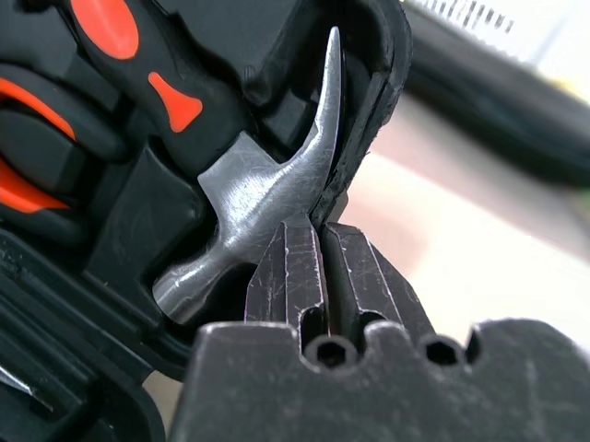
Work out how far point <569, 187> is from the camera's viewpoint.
254 mm.
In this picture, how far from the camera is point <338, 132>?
87 mm.
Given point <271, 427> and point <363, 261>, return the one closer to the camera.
Point <271, 427>.
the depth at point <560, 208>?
260 mm.
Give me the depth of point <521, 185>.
271 mm.
